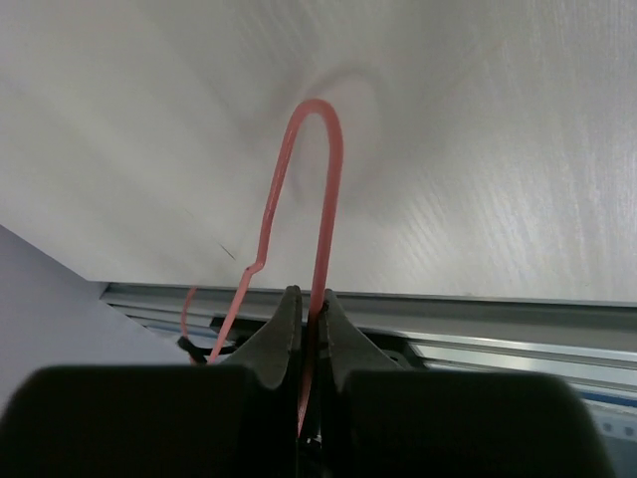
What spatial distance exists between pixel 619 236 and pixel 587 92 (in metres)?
0.058

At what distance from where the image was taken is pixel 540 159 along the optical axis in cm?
11.4

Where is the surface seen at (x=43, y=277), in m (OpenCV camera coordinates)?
(-0.323, 0.040, 0.447)

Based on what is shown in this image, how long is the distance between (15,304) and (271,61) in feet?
1.510

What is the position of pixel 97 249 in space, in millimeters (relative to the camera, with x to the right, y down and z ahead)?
(-193, 6, 334)

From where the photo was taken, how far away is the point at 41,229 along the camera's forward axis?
1.135 feet

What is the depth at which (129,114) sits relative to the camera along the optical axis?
165 millimetres

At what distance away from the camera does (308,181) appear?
0.527 ft

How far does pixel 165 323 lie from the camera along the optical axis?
479 millimetres

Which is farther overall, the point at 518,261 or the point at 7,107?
the point at 7,107

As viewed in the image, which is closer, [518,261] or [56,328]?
[518,261]

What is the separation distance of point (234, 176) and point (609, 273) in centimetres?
15.5

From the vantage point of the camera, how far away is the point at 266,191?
0.176 m

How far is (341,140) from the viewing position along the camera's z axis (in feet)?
0.420

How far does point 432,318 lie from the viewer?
22.9 cm

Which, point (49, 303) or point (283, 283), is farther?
point (49, 303)

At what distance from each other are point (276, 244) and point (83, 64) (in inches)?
4.62
